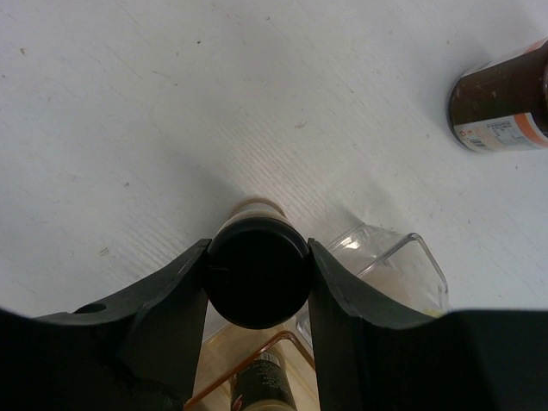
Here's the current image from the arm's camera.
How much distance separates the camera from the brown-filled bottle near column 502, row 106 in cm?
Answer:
The camera is 19.0 centimetres from the brown-filled bottle near column 502, row 106.
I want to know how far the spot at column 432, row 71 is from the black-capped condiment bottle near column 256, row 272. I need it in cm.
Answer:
20.1 centimetres or so.
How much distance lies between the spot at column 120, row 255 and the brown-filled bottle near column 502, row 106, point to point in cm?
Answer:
My estimate is 24.6 centimetres.
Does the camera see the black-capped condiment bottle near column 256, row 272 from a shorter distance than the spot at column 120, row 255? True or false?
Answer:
True
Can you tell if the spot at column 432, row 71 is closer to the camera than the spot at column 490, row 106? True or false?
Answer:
False
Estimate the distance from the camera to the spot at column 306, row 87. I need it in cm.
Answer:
Depth: 22.2 centimetres.
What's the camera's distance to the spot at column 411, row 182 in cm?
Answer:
24.0 centimetres.
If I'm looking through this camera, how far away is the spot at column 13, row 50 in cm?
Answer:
Looks like 19.4 centimetres.
